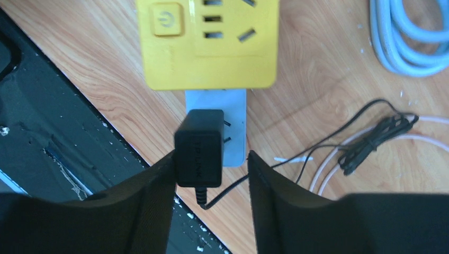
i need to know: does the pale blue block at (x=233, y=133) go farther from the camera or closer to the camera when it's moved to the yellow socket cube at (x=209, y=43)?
Closer
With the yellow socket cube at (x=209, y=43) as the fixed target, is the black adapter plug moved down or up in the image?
Up
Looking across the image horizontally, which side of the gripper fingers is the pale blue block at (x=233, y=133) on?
Right
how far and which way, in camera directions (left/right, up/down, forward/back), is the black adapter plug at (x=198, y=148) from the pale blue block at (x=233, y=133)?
Left by 2.1 centimetres, down by 0.7 centimetres, back by 4.8 centimetres
